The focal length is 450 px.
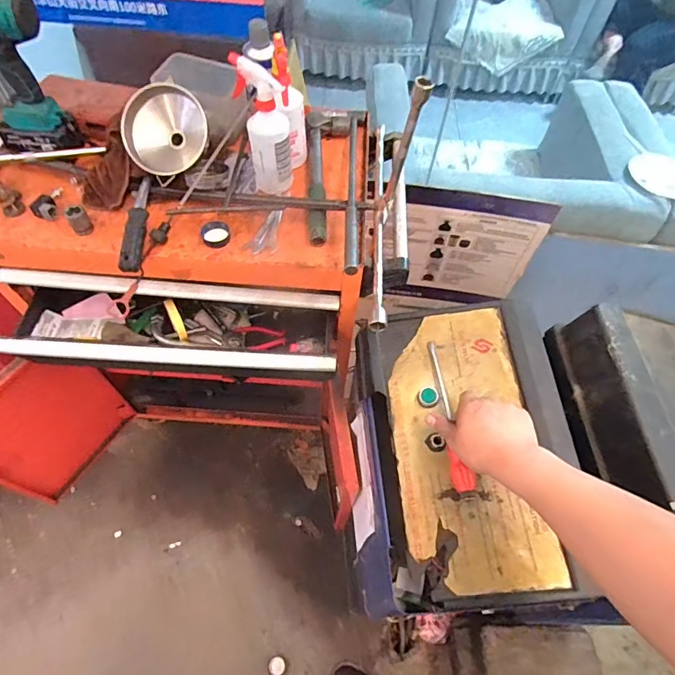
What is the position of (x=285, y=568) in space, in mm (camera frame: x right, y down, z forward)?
(-154, 689, 1337)

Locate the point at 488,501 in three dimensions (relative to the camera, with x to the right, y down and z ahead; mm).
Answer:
(212, 231, 629)

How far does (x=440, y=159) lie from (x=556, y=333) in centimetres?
113.3

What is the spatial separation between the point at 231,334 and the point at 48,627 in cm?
105.4

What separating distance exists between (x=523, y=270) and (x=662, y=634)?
106.6 centimetres

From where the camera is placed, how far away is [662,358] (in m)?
0.71

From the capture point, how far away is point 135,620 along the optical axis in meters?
1.27

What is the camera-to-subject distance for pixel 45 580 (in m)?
1.30

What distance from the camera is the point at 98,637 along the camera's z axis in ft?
4.11

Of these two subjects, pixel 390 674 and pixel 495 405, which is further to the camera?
pixel 390 674

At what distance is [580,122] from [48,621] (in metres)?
2.25

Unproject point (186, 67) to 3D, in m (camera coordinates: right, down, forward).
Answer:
(-0.289, -0.517, 0.857)

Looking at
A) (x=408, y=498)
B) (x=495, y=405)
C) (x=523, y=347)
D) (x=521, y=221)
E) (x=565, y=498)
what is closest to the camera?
(x=565, y=498)

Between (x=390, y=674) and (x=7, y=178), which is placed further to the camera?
(x=390, y=674)

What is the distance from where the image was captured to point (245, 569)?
1.32 meters

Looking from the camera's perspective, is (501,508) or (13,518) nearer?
(501,508)

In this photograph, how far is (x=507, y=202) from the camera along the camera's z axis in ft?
3.66

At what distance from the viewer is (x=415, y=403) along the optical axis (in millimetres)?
690

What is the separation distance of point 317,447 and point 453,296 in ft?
2.16

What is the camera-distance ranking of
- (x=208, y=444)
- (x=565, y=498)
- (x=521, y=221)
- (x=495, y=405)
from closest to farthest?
(x=565, y=498), (x=495, y=405), (x=521, y=221), (x=208, y=444)

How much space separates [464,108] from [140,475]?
97.81 inches

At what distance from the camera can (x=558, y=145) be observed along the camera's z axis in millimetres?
1673

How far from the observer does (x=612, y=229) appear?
48.25 inches
